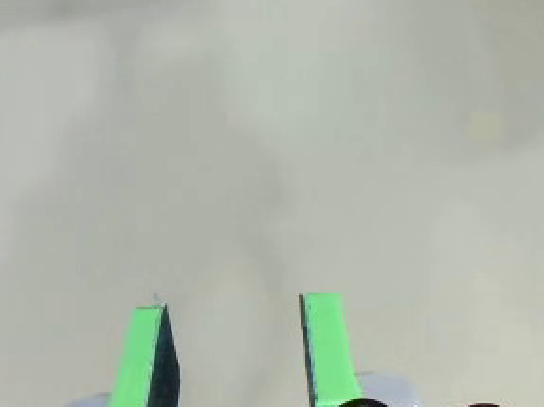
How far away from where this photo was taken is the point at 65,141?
35.8cm

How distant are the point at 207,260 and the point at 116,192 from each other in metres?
0.064

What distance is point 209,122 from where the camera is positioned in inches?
14.68

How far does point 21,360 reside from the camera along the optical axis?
0.376m

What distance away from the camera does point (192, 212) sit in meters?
0.381

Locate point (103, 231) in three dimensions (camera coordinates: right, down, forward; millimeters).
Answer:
(-93, 16, 372)

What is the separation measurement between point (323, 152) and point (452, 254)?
4.26 inches

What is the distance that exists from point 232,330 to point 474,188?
171 millimetres

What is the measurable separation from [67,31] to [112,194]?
0.092m

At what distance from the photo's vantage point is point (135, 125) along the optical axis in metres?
0.365

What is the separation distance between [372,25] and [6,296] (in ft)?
0.850

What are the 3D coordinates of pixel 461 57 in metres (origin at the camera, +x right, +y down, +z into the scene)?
(0.115, -0.086, 0.397)

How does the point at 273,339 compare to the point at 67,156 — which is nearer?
the point at 67,156

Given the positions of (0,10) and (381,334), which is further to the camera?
(381,334)

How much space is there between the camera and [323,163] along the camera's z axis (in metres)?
0.391

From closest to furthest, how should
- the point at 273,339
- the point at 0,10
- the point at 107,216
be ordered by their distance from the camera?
the point at 0,10, the point at 107,216, the point at 273,339

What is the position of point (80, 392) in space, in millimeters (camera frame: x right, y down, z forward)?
(-112, 114, 388)

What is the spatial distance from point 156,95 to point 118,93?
0.021 meters

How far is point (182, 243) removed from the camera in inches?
15.08

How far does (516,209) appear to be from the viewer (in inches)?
16.74

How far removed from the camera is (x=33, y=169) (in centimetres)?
35.7

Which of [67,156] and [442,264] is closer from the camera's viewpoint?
[67,156]

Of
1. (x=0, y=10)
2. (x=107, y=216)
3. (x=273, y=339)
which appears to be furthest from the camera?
(x=273, y=339)
